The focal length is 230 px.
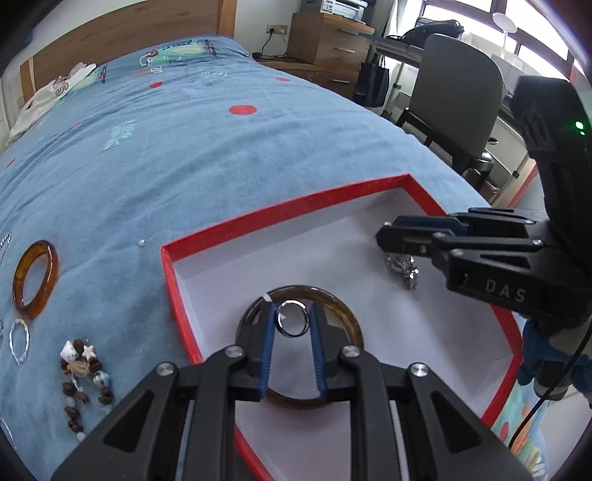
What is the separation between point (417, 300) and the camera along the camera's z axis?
0.505ft

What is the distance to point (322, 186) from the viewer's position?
20.7cm

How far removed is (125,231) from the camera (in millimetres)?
144

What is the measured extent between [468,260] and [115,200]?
259 mm

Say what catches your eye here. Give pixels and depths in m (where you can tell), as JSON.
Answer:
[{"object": "silver ring", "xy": [293, 323]}, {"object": "dark bangle", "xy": [344, 311]}, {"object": "blue bedspread", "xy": [222, 155], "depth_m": 0.217}, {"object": "amber bangle", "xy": [35, 279]}, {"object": "thin silver hoop", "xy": [19, 340]}, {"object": "red box", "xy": [174, 281], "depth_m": 0.105}]

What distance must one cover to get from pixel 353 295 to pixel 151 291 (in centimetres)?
13.3

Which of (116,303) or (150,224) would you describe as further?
(150,224)

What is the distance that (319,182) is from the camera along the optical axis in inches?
8.26

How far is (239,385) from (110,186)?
0.756 feet

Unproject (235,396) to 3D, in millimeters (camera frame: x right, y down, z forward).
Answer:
(-20, 50, 64)

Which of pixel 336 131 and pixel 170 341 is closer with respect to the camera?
pixel 170 341

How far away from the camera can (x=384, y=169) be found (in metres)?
0.240

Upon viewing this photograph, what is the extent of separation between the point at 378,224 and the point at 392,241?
0.051 meters

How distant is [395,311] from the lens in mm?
147

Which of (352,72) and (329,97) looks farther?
(352,72)

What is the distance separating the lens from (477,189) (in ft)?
3.089

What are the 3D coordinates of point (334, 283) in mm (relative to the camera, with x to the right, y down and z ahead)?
(28, 23, 153)

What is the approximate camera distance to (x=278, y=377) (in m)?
0.110
